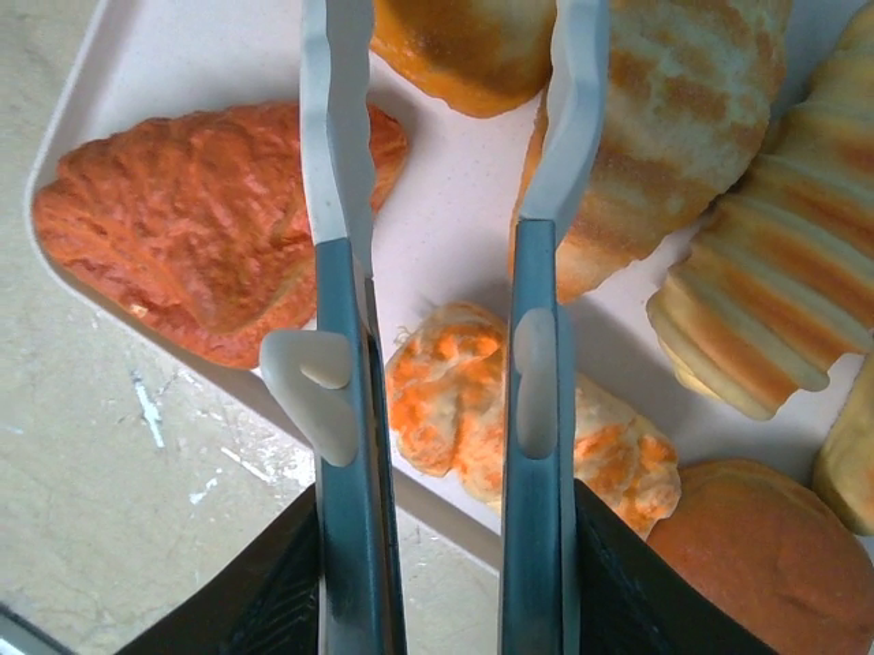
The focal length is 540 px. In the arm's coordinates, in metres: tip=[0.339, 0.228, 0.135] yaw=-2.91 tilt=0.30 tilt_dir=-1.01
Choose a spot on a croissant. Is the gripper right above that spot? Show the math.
Croissant: at (769, 299)
Spot straight below the gripper: (471, 371)
Error right in the image ≈ 0.090 m
Error up in the image ≈ 0.025 m
Image right, in the arm's axes = (cos(yaw), sin(yaw)) = (cos(-2.91), sin(-2.91)) = (-0.973, -0.230)
Image up, in the arm's axes = (-sin(yaw), cos(yaw)) = (0.230, -0.973)
Move = error right × image right + error up × image up = 0.090 × (-0.973, -0.230) + 0.025 × (0.230, -0.973) = (-0.082, -0.045) m
Target = tip + move = (0.339, 0.228) + (-0.082, -0.045) = (0.257, 0.183) m
Length of the move = √((-0.082)² + (-0.045)²) = 0.094 m
Lined up (within 0.02 m)? 0.094 ≥ 0.02, so no
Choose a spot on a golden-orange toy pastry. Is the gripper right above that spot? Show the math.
Golden-orange toy pastry: at (174, 214)
Spot straight below the gripper: (471, 371)
Error right in the image ≈ -0.096 m
Error up in the image ≈ 0.052 m
Image right, in the arm's axes = (cos(yaw), sin(yaw)) = (cos(-2.91), sin(-2.91)) = (-0.973, -0.230)
Image up, in the arm's axes = (-sin(yaw), cos(yaw)) = (0.230, -0.973)
Move = error right × image right + error up × image up = -0.096 × (-0.973, -0.230) + 0.052 × (0.230, -0.973) = (0.105, -0.029) m
Target = tip + move = (0.339, 0.228) + (0.105, -0.029) = (0.444, 0.199) m
Length of the move = √(0.105² + (-0.029)²) = 0.109 m
Lined up (within 0.02 m)? 0.109 ≥ 0.02, so no
